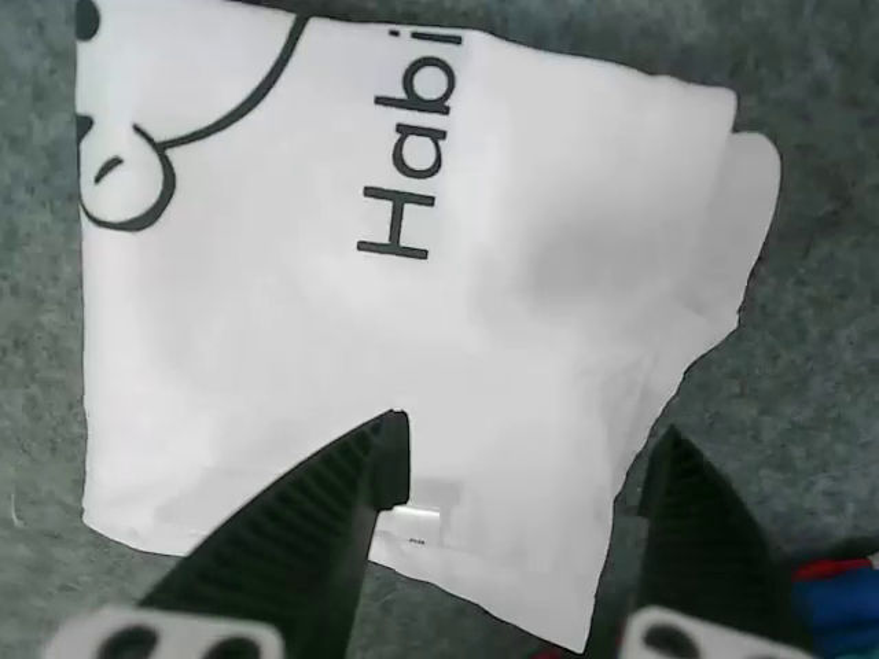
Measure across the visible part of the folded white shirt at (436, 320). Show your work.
Actual span ≈ 18.0 cm
Opposite edges: (83, 238), (682, 377)
Span in the image = √((682 - 83)² + (377 - 238)²) = 615 px
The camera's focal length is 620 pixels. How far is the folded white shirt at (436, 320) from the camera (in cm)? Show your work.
Depth = focal length · actual span / span in the image = 620 · 18.0 / 615 = 18.1 cm
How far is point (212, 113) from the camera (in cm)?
16.3
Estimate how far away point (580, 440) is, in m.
0.202
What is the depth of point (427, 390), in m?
0.193
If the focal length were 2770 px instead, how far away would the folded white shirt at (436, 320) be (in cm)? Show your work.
Depth = focal length · actual span / span in the image = 2770 · 18.0 / 615 = 81.1 cm
